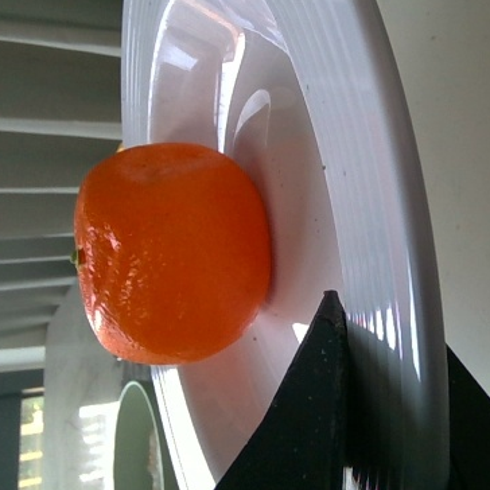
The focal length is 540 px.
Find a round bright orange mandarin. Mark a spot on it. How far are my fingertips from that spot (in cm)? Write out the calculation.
Where the fingertips would meet: at (368, 307), depth ≈ 10.0 cm
Round bright orange mandarin: at (171, 228), depth ≈ 14.9 cm
Forward = object depth - fingertip depth = 14.9 - 10.0 = 4.9 cm
Right of the fingertips ≈ -5.1 cm
Down from the fingertips ≈ -1.1 cm
Distance = sqrt(forward^2 + right^2 + down^2) = sqrt(4.9^2 + (-5.1)^2 + (-1.1)^2) = 7.2 cm
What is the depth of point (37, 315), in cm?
113.0
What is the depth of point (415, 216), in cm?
6.1
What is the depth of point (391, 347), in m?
0.07
